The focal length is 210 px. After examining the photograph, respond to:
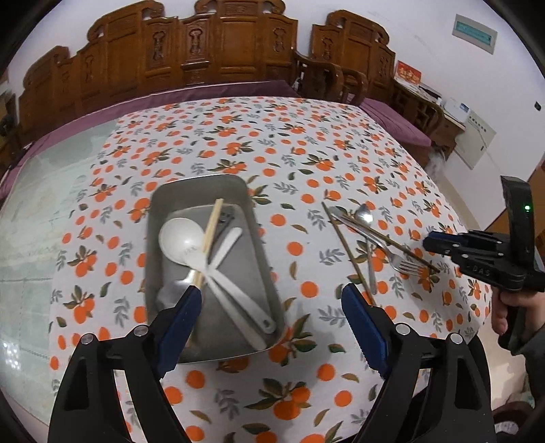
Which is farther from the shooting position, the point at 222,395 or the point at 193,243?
the point at 193,243

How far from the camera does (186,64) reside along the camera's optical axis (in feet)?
2.702

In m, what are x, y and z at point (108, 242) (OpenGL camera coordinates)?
(-0.235, -0.015, -0.235)

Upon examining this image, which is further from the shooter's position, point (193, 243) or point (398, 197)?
point (398, 197)

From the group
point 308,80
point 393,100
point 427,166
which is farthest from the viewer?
point 427,166

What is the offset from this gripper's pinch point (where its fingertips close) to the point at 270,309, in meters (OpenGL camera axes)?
(-0.001, -0.050, -0.088)

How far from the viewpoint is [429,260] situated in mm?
287

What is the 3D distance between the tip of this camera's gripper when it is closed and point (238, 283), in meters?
0.110

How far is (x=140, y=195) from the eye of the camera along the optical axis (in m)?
0.289

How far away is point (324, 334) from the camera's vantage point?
21.0 centimetres

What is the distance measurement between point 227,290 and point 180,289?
0.161ft

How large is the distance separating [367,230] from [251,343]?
23.0cm

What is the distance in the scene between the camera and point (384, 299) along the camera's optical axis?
0.789 ft

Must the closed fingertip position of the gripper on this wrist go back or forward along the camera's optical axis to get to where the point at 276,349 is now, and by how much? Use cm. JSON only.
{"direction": "forward", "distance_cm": 6.5}

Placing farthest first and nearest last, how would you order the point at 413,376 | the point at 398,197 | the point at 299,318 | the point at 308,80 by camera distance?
the point at 308,80, the point at 398,197, the point at 299,318, the point at 413,376

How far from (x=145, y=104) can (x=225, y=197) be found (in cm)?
94.6

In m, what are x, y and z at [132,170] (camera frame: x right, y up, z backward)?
(-0.264, 0.116, -0.321)

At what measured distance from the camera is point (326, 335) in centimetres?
21.0

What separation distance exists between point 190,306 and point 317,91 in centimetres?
99.8

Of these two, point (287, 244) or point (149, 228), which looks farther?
point (287, 244)

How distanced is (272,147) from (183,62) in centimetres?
101.2

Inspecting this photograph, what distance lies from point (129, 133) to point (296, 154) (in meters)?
0.421

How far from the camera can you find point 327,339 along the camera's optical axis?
20.7 cm

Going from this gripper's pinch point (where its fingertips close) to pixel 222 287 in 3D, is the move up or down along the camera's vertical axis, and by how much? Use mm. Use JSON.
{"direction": "down", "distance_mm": 24}

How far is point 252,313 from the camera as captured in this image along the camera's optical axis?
0.198m

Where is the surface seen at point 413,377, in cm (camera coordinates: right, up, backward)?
(4.7, -4.9, -4.6)

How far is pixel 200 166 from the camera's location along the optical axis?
34.1 centimetres
